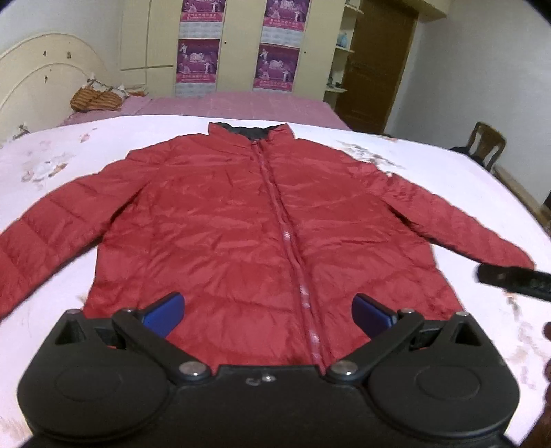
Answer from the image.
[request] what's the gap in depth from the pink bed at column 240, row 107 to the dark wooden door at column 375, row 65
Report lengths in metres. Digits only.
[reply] 1.0
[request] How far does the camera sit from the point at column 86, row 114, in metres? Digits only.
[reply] 1.2
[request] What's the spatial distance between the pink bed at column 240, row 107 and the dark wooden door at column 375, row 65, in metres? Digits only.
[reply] 2.2
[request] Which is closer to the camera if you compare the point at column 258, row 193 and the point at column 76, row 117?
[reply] point at column 258, row 193
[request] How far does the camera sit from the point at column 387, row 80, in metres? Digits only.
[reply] 2.7
